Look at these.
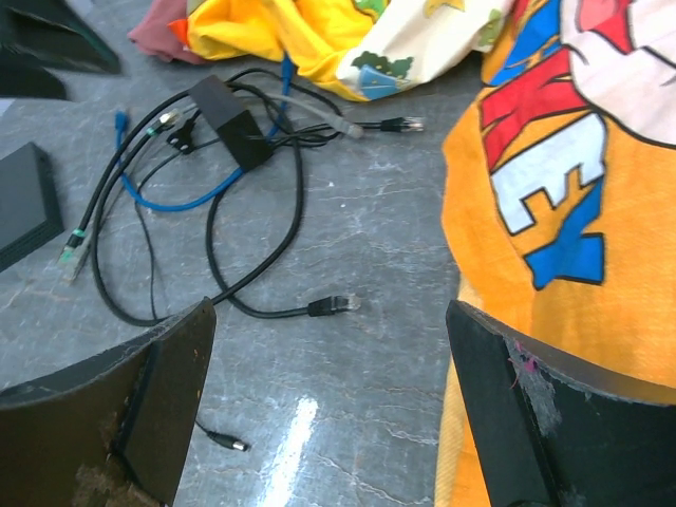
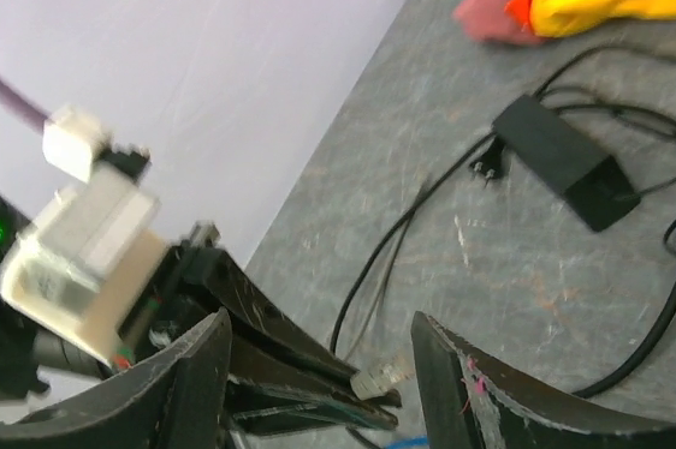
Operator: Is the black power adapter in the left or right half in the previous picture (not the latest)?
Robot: left
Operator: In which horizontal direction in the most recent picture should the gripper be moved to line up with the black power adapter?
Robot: right
